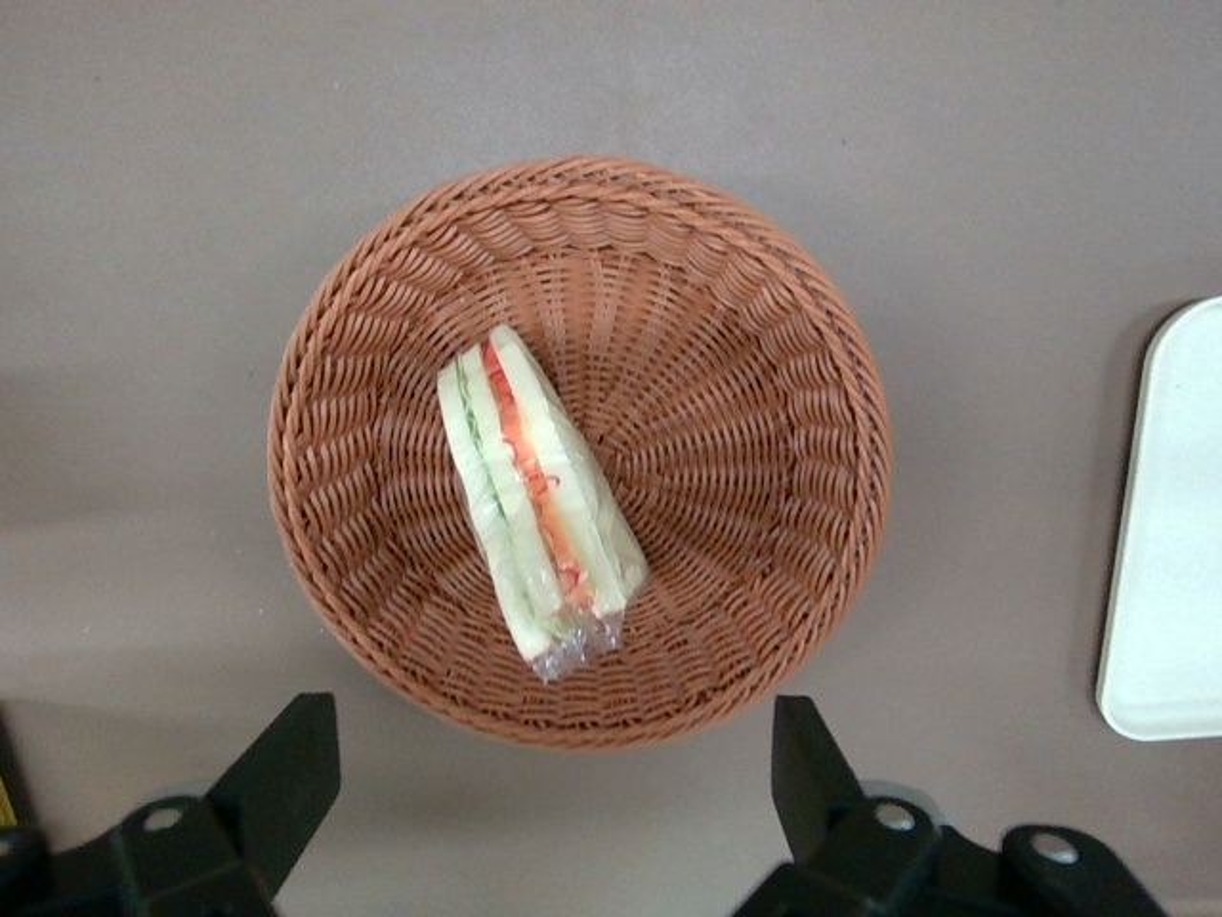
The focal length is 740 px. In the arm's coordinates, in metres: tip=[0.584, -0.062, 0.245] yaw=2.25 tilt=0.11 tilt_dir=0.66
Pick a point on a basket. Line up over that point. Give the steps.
Basket: at (764, 440)
Where the gripper would land: (584, 498)
Gap right in the image ≈ 0.091 m
Gap up in the image ≈ 0.004 m
Image right, in the arm's axes = (cos(yaw), sin(yaw)) = (cos(2.25), sin(2.25)) = (-0.628, 0.778)
Image up, in the arm's axes = (-sin(yaw), cos(yaw)) = (-0.778, -0.628)
Move = gap right × image right + gap up × image up = 0.091 × (-0.628, 0.778) + 0.004 × (-0.778, -0.628) = (-0.060, 0.068) m
Target = tip + move = (0.584, -0.062) + (-0.060, 0.068) = (0.524, 0.006) m
Length of the move = √((-0.060)² + 0.068²) = 0.091 m
Lined up to begin with (within 0.02 m)? 0.091 ≥ 0.02, so no
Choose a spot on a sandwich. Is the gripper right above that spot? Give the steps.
Sandwich: at (537, 488)
Where the gripper would land: (584, 498)
Gap right in the image ≈ -0.020 m
Gap up in the image ≈ 0.003 m
Image right, in the arm's axes = (cos(yaw), sin(yaw)) = (cos(2.25), sin(2.25)) = (-0.628, 0.778)
Image up, in the arm's axes = (-sin(yaw), cos(yaw)) = (-0.778, -0.628)
Move = gap right × image right + gap up × image up = -0.020 × (-0.628, 0.778) + 0.003 × (-0.778, -0.628) = (0.010, -0.017) m
Target = tip + move = (0.584, -0.062) + (0.010, -0.017) = (0.594, -0.079) m
Length of the move = √(0.010² + (-0.017)²) = 0.01972 m
Lined up (within 0.02 m)? 0.01972 < 0.02, so yes
